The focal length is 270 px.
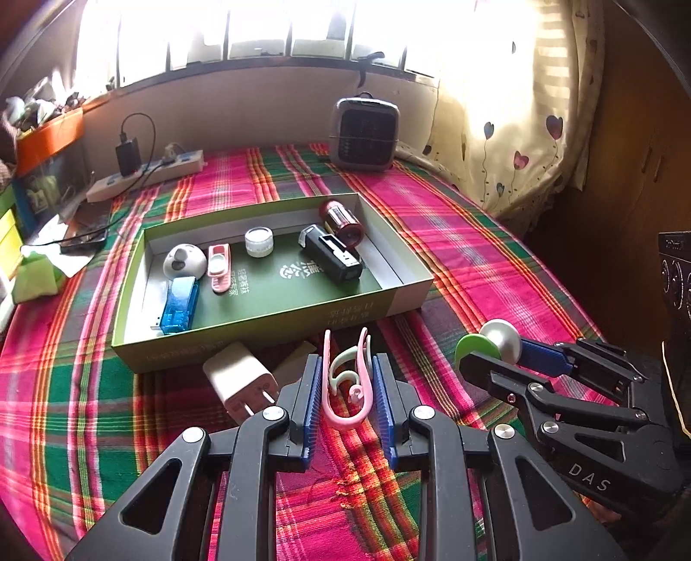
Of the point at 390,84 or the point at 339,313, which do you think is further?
the point at 390,84

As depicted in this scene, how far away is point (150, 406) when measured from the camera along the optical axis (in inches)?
5.24

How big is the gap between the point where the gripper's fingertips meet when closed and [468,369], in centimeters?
6.9

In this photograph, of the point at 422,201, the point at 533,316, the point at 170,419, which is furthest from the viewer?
the point at 422,201

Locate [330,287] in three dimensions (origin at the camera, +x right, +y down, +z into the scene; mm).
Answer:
(-12, -5, 228)

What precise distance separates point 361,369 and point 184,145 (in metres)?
0.63

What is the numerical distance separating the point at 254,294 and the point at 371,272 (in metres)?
0.11

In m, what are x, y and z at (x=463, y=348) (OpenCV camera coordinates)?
(0.068, 0.032, 0.140)

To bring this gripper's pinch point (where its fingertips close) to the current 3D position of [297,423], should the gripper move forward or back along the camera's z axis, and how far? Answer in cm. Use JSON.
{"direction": "back", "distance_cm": 5.7}

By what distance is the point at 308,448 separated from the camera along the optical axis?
2.76 inches

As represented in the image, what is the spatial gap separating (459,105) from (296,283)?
0.62m

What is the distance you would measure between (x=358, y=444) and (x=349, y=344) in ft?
0.24

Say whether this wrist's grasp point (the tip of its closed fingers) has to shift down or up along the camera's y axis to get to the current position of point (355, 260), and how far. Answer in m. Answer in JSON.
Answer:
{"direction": "up", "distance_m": 0.063}

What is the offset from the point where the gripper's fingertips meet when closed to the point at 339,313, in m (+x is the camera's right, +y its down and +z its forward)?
(-0.003, -0.021, 0.051)

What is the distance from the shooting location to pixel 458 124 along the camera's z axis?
52.7 centimetres

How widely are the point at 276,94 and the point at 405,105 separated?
1.046 feet

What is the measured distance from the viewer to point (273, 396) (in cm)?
14.2

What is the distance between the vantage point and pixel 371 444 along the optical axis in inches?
5.59

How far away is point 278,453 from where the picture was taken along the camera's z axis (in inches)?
2.57

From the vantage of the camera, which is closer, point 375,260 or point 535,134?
point 375,260

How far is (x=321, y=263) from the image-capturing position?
0.24 m

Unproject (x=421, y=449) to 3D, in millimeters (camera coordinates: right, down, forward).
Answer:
(22, 46, 66)

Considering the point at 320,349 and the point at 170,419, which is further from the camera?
the point at 320,349

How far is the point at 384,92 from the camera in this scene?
0.51m

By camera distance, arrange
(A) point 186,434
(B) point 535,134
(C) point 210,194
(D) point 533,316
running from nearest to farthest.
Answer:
1. (A) point 186,434
2. (D) point 533,316
3. (C) point 210,194
4. (B) point 535,134

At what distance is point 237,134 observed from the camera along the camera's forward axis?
19.24 inches
